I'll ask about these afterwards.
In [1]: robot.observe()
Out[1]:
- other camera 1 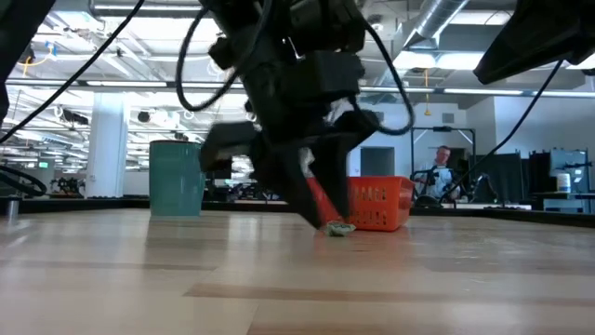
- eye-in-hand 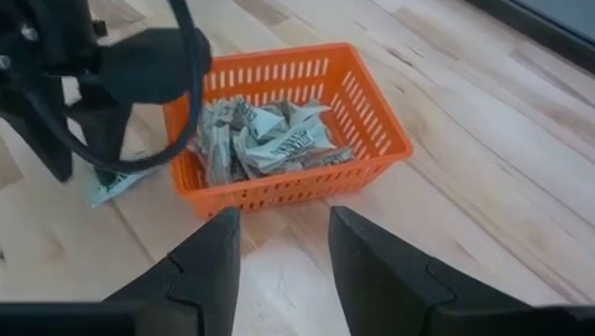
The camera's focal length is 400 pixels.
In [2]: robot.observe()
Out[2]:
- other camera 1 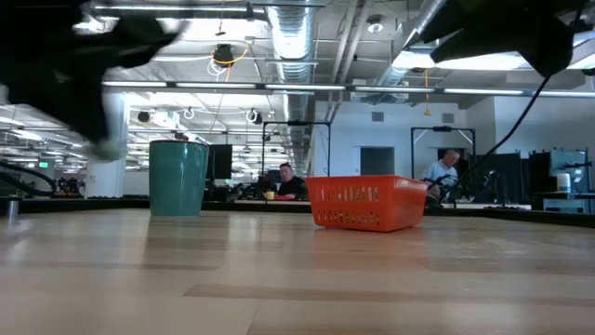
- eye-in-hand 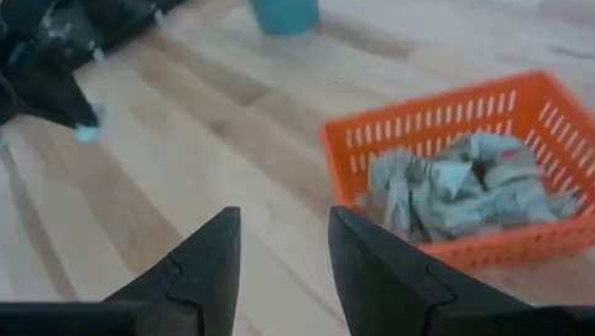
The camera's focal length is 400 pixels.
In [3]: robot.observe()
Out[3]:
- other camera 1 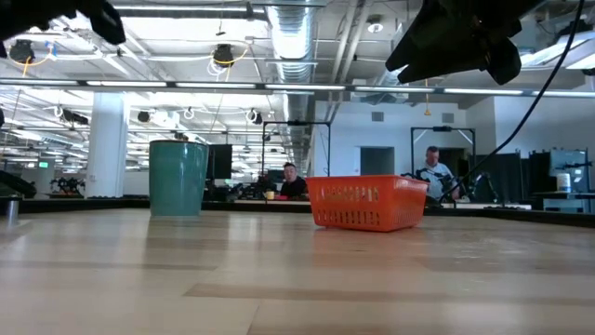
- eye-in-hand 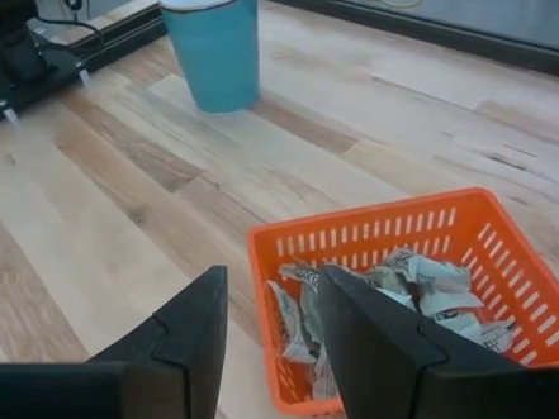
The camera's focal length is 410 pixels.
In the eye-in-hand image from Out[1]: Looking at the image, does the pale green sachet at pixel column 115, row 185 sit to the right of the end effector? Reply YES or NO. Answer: NO
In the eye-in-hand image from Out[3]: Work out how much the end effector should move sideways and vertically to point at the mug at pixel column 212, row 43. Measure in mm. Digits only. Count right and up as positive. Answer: -33, +68
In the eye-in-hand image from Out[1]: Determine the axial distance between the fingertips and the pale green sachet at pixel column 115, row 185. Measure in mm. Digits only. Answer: 165
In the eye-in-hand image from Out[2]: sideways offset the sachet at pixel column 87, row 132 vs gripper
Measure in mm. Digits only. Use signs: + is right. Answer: -152
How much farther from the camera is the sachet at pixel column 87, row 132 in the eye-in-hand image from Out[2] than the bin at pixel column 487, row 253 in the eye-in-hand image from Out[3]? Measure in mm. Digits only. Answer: 97
